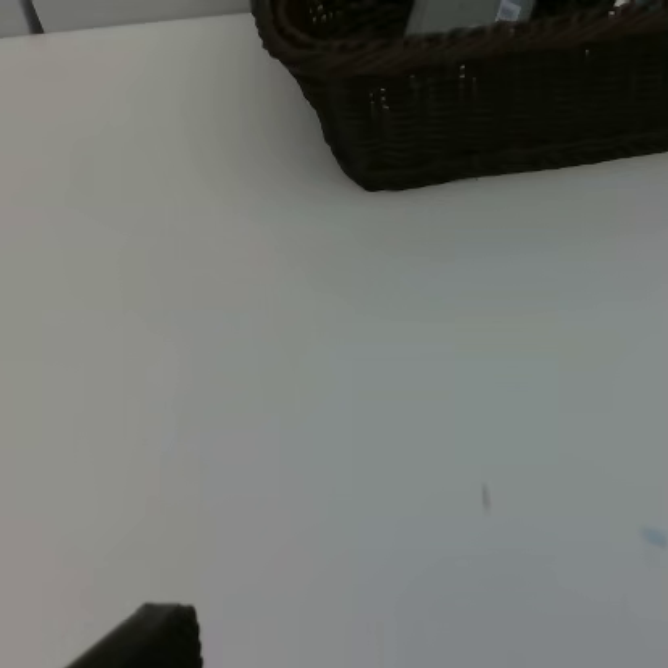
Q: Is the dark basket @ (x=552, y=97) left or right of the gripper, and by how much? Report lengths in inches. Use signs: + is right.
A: +1.8
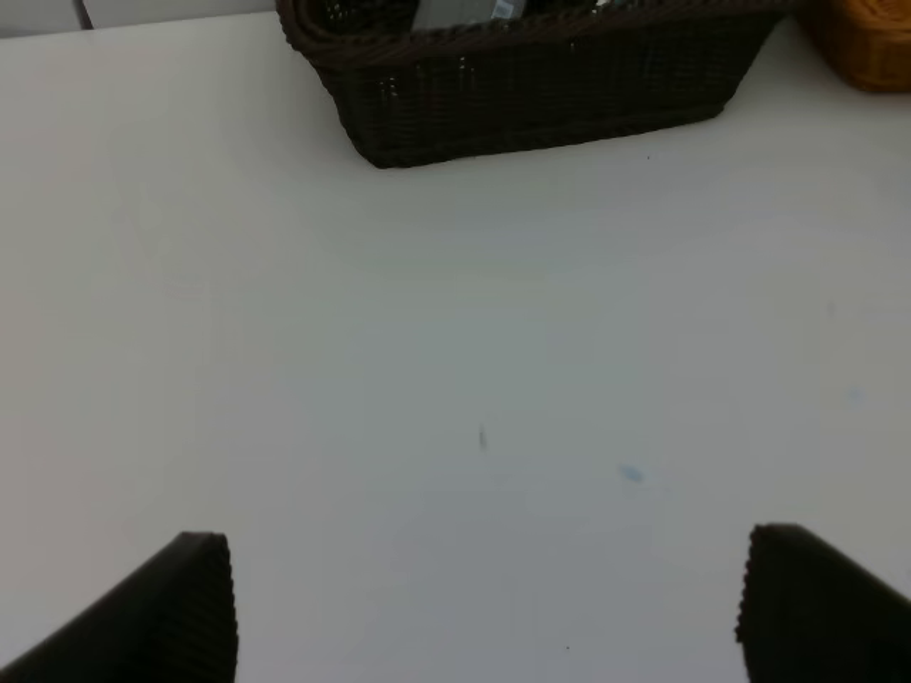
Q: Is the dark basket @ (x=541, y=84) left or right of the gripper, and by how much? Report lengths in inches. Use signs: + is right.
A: +1.8
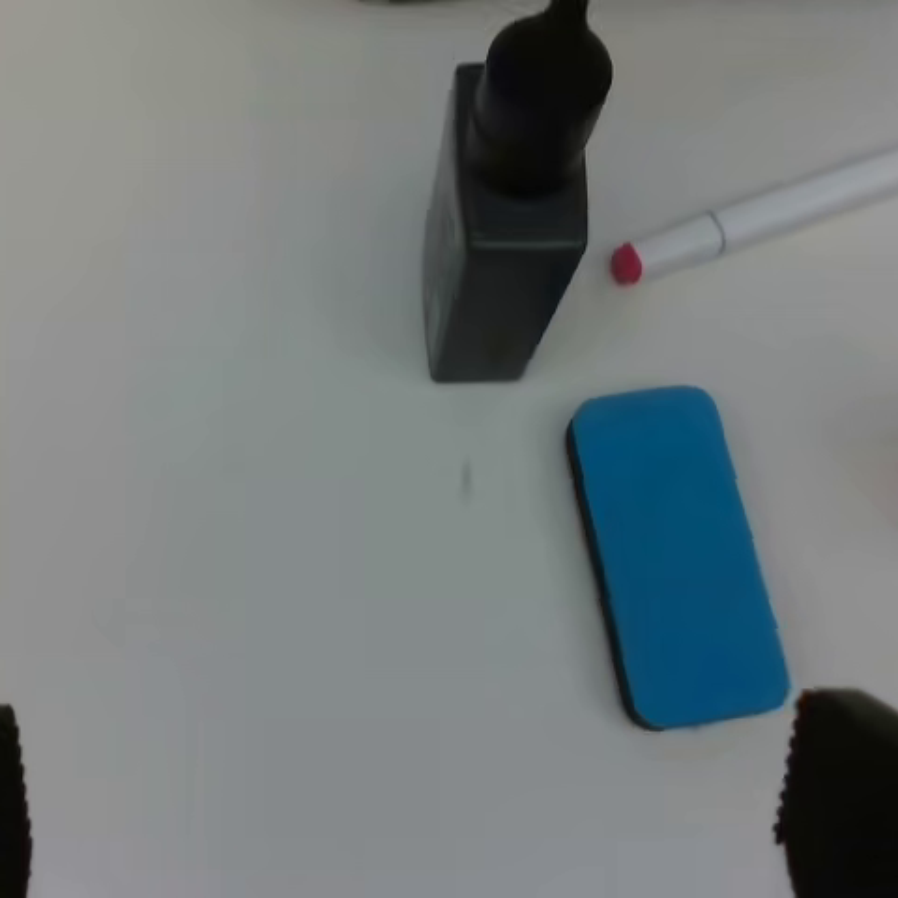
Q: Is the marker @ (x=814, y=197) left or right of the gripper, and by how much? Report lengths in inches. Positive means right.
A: +6.7
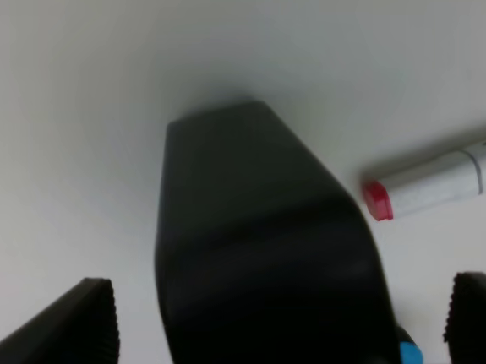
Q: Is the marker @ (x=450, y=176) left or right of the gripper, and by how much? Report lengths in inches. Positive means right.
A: +2.3
